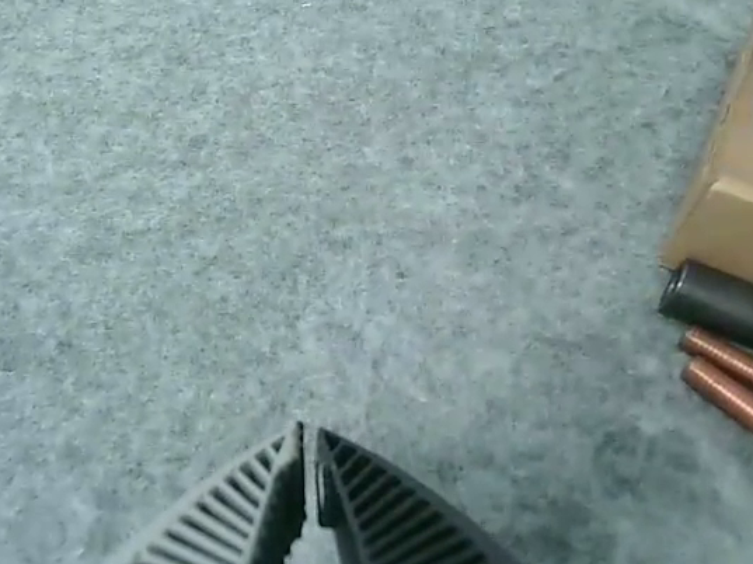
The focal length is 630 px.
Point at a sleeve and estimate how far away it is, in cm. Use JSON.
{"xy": [729, 303], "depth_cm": 18.2}
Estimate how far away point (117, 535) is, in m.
0.18
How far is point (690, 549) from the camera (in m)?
0.17
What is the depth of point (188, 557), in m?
0.09
